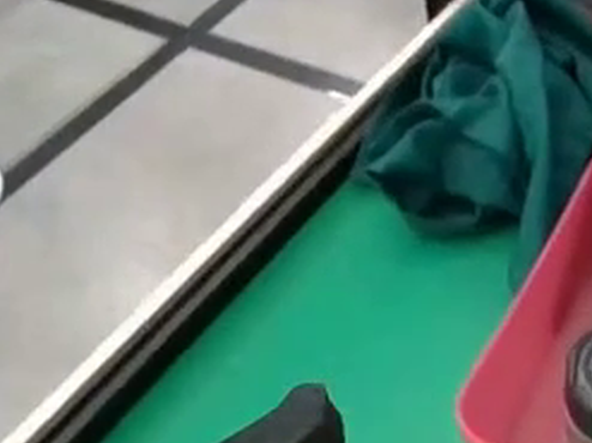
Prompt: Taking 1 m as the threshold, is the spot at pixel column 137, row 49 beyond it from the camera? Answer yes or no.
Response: yes

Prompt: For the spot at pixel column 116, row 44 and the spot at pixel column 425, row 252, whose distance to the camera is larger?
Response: spot at pixel column 116, row 44

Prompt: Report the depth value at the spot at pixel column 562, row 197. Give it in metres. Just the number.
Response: 0.41

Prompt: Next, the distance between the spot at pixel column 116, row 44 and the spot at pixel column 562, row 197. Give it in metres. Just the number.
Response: 2.12

